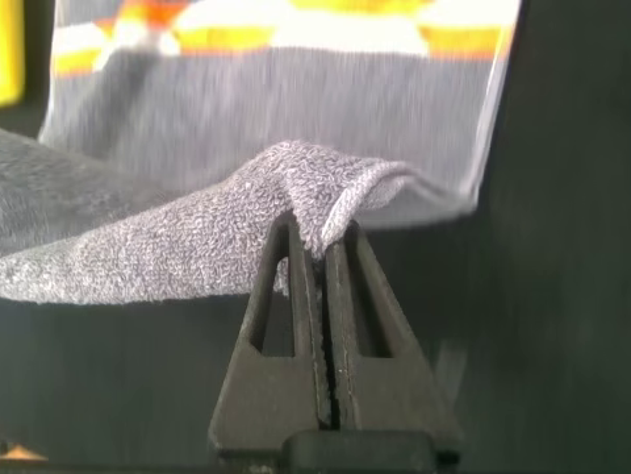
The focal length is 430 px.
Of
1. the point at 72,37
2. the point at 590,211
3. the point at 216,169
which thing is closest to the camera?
the point at 590,211

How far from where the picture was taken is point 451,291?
0.237 metres

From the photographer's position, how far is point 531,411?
226 mm

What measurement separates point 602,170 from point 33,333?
39.5 cm

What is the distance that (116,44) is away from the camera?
0.294m

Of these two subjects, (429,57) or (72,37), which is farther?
(72,37)

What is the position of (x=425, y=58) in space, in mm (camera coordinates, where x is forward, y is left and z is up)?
(238, -59, 97)

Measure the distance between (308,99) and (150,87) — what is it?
117mm

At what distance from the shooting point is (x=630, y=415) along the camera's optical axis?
0.215 m

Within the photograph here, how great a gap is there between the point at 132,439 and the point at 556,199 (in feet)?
1.012

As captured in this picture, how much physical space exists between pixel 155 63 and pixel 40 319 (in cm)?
21.8

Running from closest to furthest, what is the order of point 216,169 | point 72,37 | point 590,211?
point 590,211 → point 216,169 → point 72,37

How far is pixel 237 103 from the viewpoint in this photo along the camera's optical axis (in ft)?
0.882

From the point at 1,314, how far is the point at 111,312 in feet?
0.380

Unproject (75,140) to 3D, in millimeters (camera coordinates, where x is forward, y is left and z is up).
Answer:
(306, 180, 73)

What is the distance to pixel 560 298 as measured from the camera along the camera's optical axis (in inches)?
8.79

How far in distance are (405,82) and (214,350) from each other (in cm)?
20.1

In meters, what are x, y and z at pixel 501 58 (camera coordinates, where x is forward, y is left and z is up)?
(0.229, -0.095, 0.092)

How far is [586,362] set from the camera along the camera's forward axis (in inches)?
8.64

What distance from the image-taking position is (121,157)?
29.5 cm

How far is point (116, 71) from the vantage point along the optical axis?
29.9 cm

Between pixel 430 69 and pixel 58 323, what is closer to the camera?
pixel 430 69

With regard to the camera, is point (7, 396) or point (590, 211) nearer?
point (590, 211)
